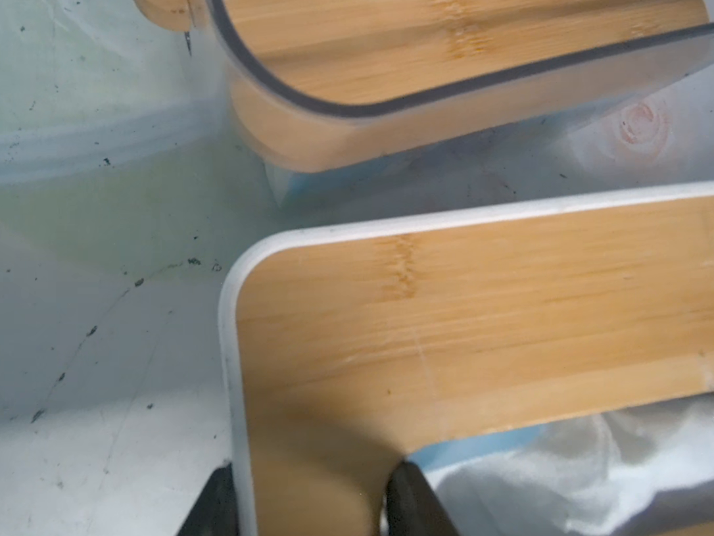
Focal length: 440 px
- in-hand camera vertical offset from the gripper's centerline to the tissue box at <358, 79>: 0.07 meters up
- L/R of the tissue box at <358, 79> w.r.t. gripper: Right
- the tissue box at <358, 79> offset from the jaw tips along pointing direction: 0.06 meters
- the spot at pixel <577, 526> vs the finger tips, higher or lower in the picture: Lower
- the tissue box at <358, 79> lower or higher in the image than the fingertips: Higher
